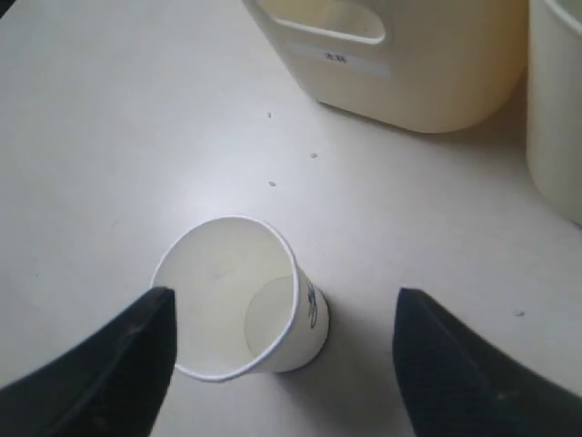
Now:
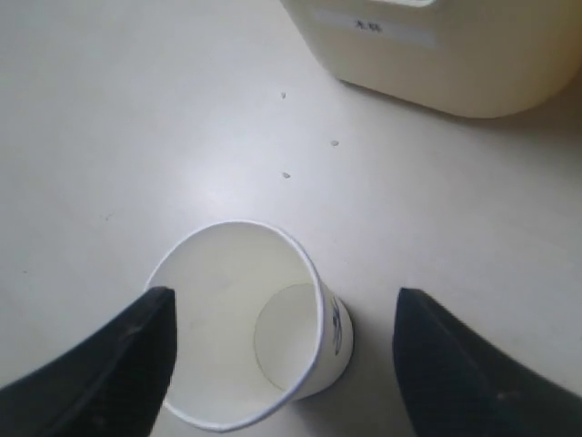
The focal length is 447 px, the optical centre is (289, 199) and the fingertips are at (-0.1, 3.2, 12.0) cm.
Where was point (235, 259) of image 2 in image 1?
[228, 251]
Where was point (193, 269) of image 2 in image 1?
[191, 261]
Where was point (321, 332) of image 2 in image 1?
[296, 304]
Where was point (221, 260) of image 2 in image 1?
[216, 253]
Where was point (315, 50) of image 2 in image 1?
[295, 76]
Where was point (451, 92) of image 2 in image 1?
[408, 111]
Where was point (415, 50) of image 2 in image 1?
[375, 78]
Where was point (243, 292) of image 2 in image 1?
[235, 283]
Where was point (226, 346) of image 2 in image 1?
[220, 328]
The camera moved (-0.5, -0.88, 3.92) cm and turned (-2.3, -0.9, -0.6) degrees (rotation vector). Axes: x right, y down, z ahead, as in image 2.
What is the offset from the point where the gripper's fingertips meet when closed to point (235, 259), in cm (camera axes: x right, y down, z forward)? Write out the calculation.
Match in image 1: (228, 251)
Lens distortion: small
Without the rotation = (228, 251) rotated by (2.3, 0.9, 0.6) degrees = (235, 232)
Parallax in y = 232 - 259 = -27 px
Pixels from centre = 232 - 199 = 33 px
Depth = (focal length × move down - pixels from centre × move ahead) / parallax = (447 × (-0.88) - 33 × 3.92) / (-27) = (-393.36 - 129.36) / (-27) = -522.72 / (-27) = 19.4 cm
Right of the camera = (x - centre x) × depth / focal length = (235 - 289) × 19.4 / 447 = -2.3 cm
Down from the camera = (y - centre y) × depth / focal length = (259 - 199) × 19.4 / 447 = 2.6 cm
Offset = (right, down, depth) - fingertips = (-2.3, 2.6, 19.4) - (-0.1, 3.2, 12.0) = (-2.2, -0.6, 7.4) cm
Between the fingers? no
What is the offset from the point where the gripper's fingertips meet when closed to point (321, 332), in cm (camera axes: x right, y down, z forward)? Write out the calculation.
Match in image 1: (296, 304)
Lens distortion: small
Without the rotation = (296, 304) rotated by (2.3, 0.9, 0.6) degrees = (302, 285)
Parallax in y = 285 - 332 = -47 px
Pixels from centre = 285 - 199 = 86 px
Depth = (focal length × move down - pixels from centre × move ahead) / parallax = (447 × (-0.88) - 86 × 3.92) / (-47) = (-393.36 - 337.12) / (-47) = -730.48 / (-47) = 15.5 cm
Right of the camera = (x - centre x) × depth / focal length = (321 - 289) × 15.5 / 447 = 1.1 cm
Down from the camera = (y - centre y) × depth / focal length = (332 - 199) × 15.5 / 447 = 4.6 cm
Offset = (right, down, depth) - fingertips = (1.1, 4.6, 15.5) - (-0.1, 3.2, 12.0) = (1.2, 1.4, 3.5) cm
Between the fingers? no
